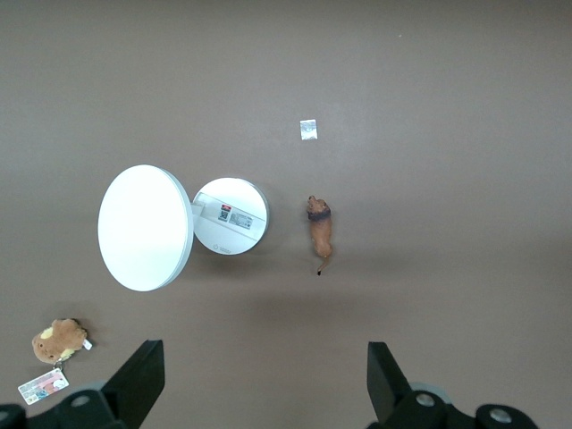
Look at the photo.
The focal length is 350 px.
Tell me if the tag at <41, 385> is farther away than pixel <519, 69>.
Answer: yes
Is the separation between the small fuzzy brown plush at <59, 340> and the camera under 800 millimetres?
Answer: yes
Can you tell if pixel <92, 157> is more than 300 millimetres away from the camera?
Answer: yes
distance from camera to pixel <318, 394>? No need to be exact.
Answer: Approximately 579 millimetres.
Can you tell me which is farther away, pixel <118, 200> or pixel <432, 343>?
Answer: Pixel <432, 343>, I'd say.
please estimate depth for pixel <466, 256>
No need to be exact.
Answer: 542 millimetres or so.
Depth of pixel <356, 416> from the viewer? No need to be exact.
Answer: 579 millimetres.
